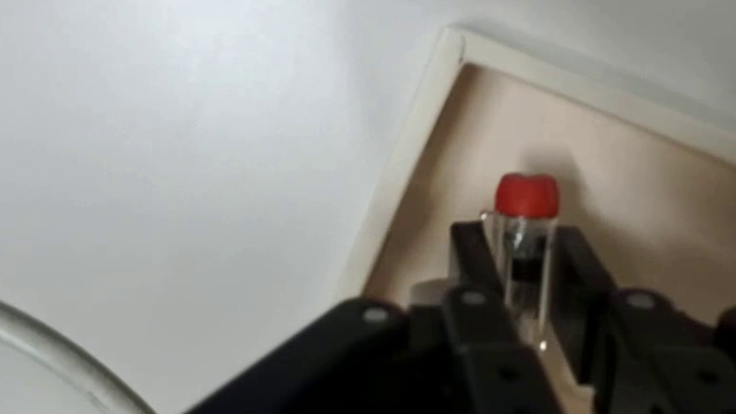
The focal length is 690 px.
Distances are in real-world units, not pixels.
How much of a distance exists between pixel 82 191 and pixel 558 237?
0.142 metres

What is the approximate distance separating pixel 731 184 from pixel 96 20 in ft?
0.597

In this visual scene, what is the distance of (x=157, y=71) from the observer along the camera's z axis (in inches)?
7.79

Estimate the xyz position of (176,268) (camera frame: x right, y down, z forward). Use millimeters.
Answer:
(-59, 19, 217)

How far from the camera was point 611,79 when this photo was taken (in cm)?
18.3

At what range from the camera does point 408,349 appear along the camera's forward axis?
119mm

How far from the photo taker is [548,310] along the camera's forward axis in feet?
0.533

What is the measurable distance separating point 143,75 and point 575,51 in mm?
121

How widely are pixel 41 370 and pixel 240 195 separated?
0.314 feet

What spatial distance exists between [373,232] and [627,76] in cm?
8.2

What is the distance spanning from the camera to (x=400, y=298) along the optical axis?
0.685 ft

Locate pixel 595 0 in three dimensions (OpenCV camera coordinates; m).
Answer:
(0.059, -0.054, 0.176)

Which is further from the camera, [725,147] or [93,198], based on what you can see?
[93,198]

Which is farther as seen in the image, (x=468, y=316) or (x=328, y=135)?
(x=328, y=135)

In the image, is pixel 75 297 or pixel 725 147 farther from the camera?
pixel 75 297

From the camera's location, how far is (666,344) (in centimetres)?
11.0

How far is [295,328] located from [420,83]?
8.6 centimetres

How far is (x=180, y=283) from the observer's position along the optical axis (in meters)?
0.219

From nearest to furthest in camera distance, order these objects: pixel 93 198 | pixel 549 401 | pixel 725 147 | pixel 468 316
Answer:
1. pixel 549 401
2. pixel 468 316
3. pixel 725 147
4. pixel 93 198

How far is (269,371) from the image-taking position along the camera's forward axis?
105 millimetres

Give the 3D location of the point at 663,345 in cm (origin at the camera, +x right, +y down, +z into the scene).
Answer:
(4.7, 2.2, 10.7)

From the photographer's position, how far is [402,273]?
8.12 inches

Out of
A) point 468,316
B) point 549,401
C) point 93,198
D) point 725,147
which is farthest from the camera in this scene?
point 93,198
